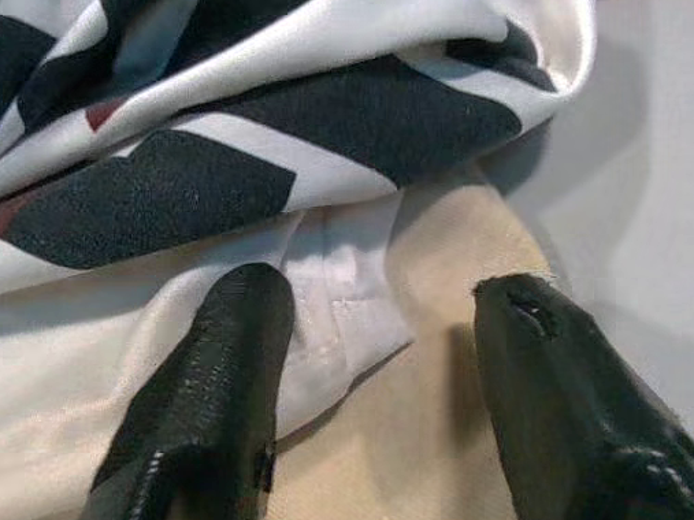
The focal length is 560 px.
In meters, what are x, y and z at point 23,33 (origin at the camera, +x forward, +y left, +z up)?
(0.092, 0.054, 0.038)

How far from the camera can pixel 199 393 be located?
65 millimetres

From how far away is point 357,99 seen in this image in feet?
0.345

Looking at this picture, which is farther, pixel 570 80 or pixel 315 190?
pixel 570 80

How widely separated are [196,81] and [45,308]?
5.4 centimetres

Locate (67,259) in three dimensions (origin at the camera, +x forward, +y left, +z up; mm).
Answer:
(92, 46, 0)

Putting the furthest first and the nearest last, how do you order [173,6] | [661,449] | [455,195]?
[455,195] > [173,6] > [661,449]

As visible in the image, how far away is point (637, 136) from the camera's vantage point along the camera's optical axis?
5.82 inches

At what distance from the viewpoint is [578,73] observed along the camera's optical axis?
136 millimetres

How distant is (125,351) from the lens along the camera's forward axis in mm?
106

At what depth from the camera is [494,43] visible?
12.2 cm

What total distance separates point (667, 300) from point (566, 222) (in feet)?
0.093

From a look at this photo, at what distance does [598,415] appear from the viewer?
2.56 inches

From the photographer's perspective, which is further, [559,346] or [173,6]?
[173,6]

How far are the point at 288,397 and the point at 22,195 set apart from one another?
0.060m

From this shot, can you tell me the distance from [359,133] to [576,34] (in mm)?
75

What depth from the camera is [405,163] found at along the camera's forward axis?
109mm

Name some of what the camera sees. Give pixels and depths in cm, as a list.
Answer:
- printed shirt (234, 106): 10.0 cm
